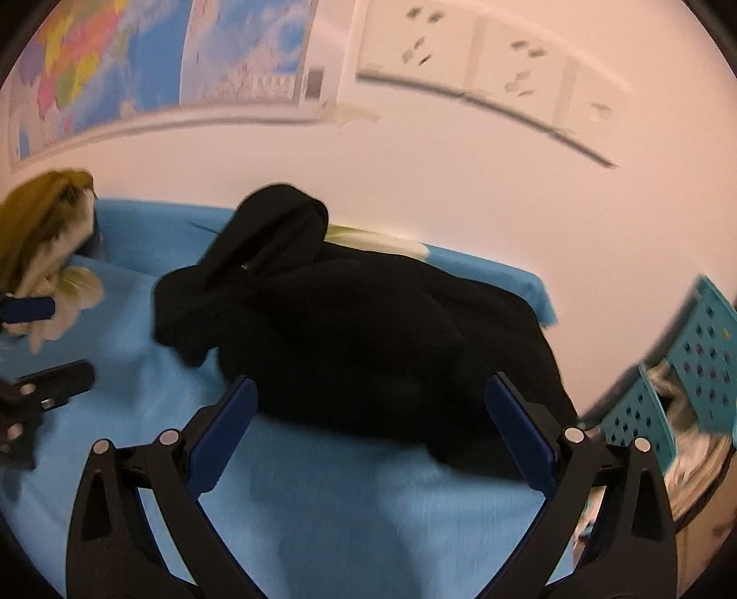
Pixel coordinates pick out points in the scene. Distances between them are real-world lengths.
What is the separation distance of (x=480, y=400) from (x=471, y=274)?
0.511 feet

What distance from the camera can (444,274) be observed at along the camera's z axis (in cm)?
23.2

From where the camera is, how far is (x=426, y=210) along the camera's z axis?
0.812 ft

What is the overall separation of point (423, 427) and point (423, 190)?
7.52 inches

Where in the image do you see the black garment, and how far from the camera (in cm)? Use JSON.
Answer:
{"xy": [369, 341], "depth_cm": 16.7}

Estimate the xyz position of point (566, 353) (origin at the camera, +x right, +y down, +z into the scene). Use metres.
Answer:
(0.298, 0.085, 0.353)

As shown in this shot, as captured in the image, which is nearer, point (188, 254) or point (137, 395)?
point (137, 395)

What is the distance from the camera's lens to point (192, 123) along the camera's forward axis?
200mm

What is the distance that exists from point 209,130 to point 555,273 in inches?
15.44

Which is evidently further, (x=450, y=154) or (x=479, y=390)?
(x=450, y=154)

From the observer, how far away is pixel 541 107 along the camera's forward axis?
0.539 feet

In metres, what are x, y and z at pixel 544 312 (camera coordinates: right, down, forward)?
(0.202, 0.017, 0.287)

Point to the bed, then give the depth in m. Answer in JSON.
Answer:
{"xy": [323, 516], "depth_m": 0.111}

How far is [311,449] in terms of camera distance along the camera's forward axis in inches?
5.51

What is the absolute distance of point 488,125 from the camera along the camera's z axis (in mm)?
188

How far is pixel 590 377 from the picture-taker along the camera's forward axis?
0.39 m

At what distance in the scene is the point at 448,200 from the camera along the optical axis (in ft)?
0.78

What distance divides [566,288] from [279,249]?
31.1 cm

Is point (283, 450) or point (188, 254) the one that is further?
point (188, 254)
